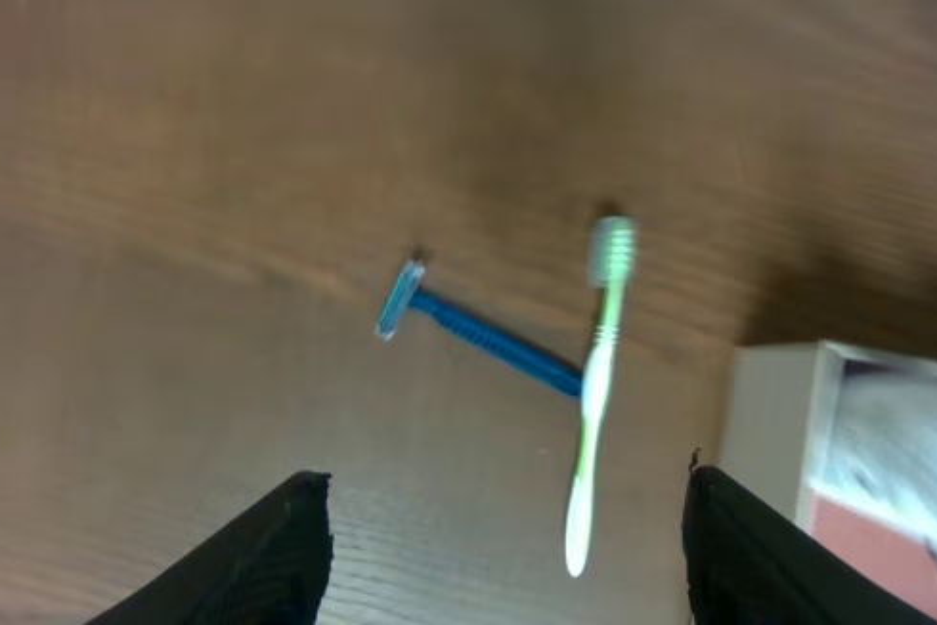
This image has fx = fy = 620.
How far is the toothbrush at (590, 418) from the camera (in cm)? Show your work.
Physical size: about 19.7 cm
Opposite edges: (571, 576), (616, 217)
Size in the image = sqrt((616 - 571)^2 + (576 - 217)^2) = 362 px
Distance = focal length * physical size / size in the image = 620 * 19.7 / 362 = 33.7 cm
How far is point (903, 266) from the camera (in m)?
0.365
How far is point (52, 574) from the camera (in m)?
0.314
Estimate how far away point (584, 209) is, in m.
0.358
